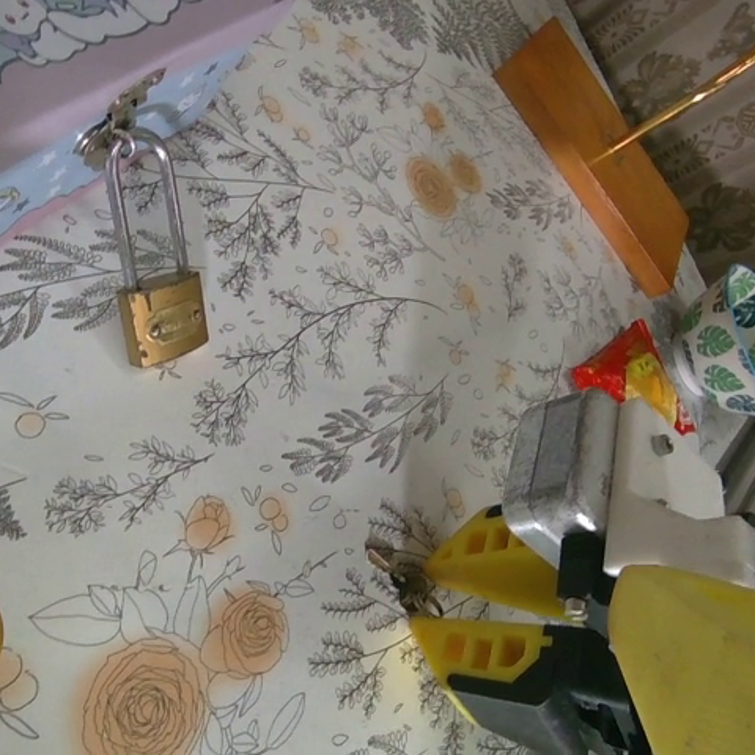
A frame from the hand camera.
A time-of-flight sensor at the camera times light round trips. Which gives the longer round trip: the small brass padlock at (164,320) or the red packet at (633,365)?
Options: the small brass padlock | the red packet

the red packet

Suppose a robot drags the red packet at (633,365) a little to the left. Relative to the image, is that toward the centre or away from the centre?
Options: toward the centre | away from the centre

toward the centre

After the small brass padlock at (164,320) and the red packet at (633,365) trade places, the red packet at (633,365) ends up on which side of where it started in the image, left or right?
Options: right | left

left

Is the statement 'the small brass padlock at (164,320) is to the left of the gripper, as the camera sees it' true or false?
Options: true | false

true

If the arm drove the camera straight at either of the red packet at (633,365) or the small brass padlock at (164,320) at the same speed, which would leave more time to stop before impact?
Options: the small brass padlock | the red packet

the red packet

